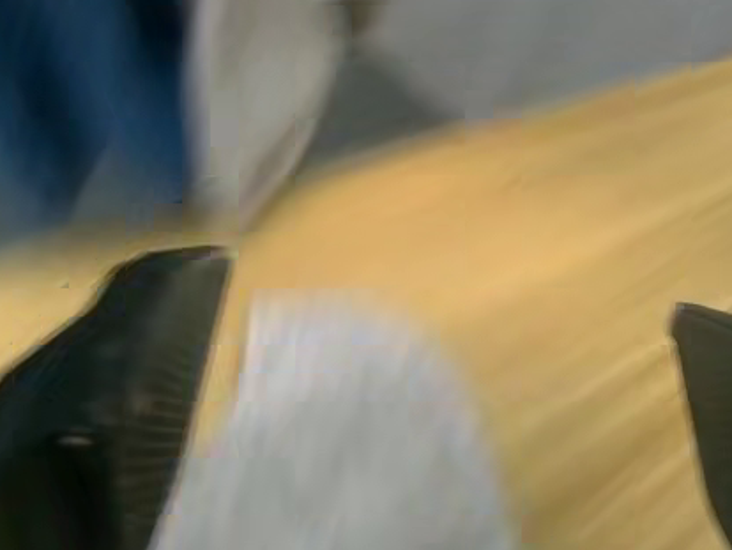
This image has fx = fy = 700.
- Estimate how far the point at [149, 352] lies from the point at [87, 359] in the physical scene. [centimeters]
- Roughly 0.6 cm
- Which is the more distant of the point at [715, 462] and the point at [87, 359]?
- The point at [715, 462]
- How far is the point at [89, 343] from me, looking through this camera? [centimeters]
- Roughly 7.1 cm
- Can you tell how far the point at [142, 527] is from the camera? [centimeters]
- Roughly 7.3 cm
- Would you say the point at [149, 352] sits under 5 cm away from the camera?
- No
